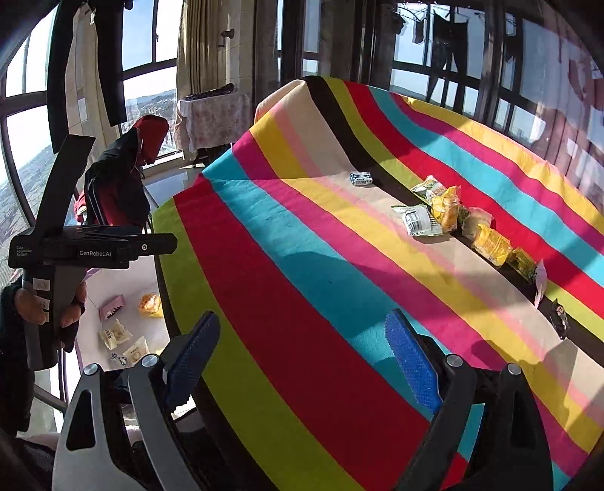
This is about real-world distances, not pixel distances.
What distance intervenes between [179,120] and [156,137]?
1.049 meters

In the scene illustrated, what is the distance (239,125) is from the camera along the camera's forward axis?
161.2cm

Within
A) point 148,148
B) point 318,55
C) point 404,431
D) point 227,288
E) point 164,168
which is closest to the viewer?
point 404,431

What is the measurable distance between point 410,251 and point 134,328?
1.759ft

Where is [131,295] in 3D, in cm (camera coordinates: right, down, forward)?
(-41.8, 10.7, 44.8)

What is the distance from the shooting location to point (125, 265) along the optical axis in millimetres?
135

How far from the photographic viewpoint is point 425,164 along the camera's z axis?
0.394 meters

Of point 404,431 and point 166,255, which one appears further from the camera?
point 166,255

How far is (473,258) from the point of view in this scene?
0.851 feet

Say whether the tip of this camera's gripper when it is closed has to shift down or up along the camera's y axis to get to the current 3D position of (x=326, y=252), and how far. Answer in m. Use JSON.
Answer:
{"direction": "up", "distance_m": 0.035}

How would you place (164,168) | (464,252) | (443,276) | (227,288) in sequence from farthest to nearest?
(164,168) → (464,252) → (443,276) → (227,288)

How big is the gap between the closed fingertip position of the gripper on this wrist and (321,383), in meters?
0.065

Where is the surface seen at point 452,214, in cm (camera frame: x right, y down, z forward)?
(20.9, -5.2, 27.4)

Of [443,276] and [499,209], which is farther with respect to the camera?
[499,209]

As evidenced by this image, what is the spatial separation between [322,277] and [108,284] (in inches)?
20.22

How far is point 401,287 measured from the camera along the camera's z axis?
0.726 feet

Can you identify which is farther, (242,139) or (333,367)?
(242,139)

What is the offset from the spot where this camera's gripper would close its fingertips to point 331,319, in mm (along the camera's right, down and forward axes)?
(23, 22, 64)

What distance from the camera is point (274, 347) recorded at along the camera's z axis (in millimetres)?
171

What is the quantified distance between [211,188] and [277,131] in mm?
145

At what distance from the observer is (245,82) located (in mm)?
1485

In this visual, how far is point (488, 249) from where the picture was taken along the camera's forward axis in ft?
0.815

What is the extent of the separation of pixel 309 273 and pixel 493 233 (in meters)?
0.262

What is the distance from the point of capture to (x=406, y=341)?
0.088m

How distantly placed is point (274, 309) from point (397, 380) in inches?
4.72

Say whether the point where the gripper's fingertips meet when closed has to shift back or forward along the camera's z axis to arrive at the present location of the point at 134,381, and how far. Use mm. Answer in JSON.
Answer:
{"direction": "back", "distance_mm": 76}

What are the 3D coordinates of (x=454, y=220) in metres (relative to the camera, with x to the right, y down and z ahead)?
(0.215, -0.045, 0.279)
